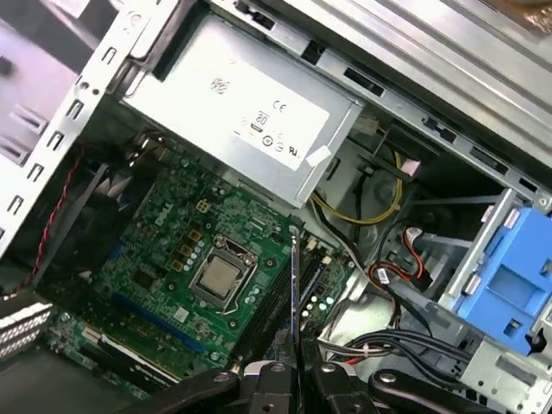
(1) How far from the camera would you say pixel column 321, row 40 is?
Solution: That's 205 millimeters.
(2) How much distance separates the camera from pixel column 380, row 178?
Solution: Pixel column 380, row 178 sits about 371 millimeters away.
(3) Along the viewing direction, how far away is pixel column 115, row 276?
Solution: About 357 millimeters.
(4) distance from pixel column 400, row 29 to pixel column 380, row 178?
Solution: Best guess: 191 millimeters.
